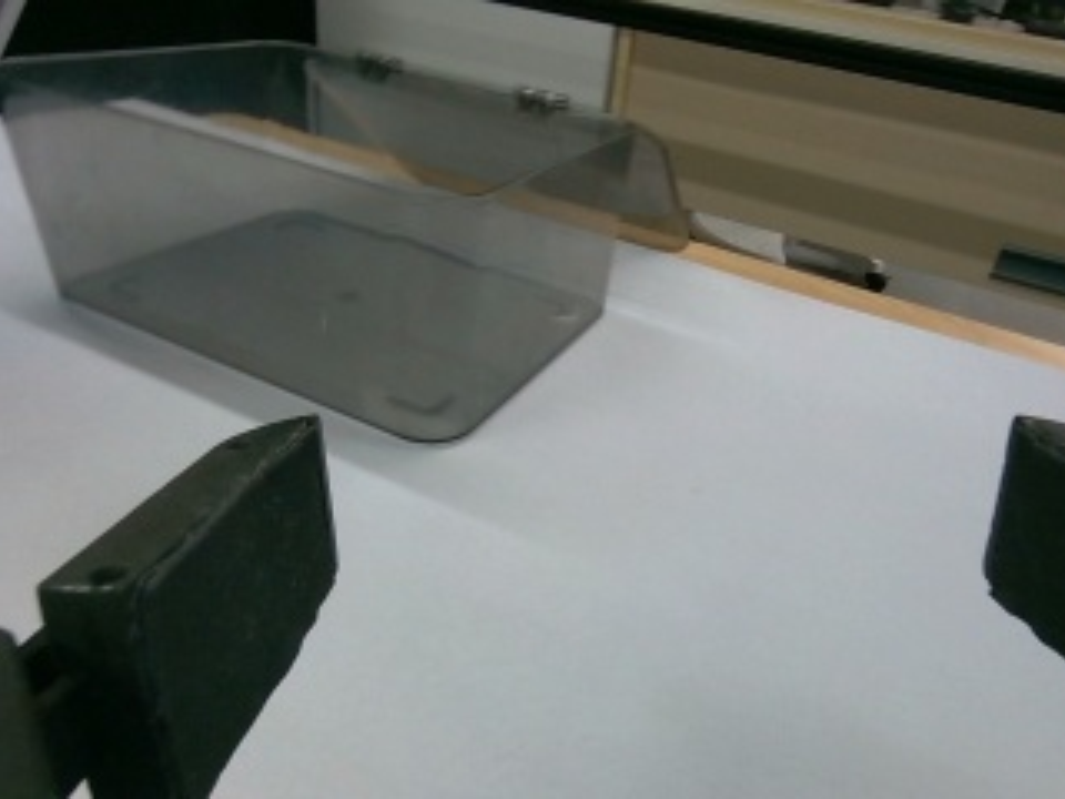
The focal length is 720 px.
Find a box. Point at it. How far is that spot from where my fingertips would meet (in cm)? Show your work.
Where the fingertips would meet: pixel (651, 454), depth: about 11.2 cm
Box: pixel (344, 218), depth: about 23.8 cm
Forward = object depth - fingertip depth = 23.8 - 11.2 = 12.6 cm
Right of the fingertips: about -9.1 cm
Down from the fingertips: about -6.9 cm
Total distance = sqrt(forward^2 + right^2 + down^2) = sqrt(12.6^2 + (-9.1)^2 + (-6.9)^2) = 17.0 cm
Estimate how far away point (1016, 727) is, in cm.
20.5
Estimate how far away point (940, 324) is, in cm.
49.3
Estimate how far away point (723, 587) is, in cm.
23.6
